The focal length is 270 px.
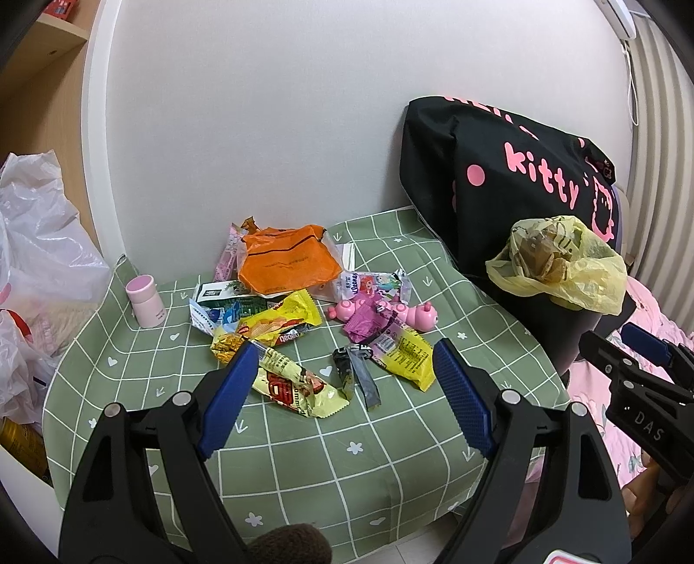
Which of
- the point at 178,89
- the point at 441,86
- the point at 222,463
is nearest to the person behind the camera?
the point at 222,463

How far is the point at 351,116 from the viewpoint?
389mm

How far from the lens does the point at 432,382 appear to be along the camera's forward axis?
0.263m

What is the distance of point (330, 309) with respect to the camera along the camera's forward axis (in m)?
0.359

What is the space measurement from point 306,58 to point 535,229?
433mm

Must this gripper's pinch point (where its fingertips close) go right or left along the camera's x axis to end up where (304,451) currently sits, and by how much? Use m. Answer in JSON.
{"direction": "left", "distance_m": 0.034}

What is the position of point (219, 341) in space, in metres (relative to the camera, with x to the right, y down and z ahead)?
(-0.128, 0.065, 0.250)

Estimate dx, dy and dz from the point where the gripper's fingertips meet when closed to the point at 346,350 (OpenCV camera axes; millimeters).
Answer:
(4, 44, 156)

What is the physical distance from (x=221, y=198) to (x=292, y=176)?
123 mm

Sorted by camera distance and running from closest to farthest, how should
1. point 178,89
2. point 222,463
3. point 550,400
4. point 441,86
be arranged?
1. point 222,463
2. point 550,400
3. point 178,89
4. point 441,86

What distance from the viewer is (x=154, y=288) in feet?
1.048

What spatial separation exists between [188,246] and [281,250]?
7.11 inches

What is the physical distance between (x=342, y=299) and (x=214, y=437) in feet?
1.021

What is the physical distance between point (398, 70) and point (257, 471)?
1.939ft

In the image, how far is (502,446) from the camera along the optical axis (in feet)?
0.163

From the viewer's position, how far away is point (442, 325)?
354 mm

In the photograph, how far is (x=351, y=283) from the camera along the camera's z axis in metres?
0.372

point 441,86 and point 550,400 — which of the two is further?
point 441,86

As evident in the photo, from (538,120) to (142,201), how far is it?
93.8 centimetres

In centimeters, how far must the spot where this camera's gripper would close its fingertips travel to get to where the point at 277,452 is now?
14.7

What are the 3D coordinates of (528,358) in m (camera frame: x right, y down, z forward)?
(0.246, 0.106, 0.282)

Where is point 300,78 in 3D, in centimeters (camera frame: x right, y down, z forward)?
(-6.8, -31.4, 33.2)

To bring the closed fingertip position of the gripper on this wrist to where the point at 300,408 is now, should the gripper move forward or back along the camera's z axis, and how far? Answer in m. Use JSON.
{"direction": "forward", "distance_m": 0.106}

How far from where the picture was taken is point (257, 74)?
30.8 cm

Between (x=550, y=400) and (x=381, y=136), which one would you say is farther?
(x=381, y=136)

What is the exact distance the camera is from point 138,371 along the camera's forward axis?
246 mm
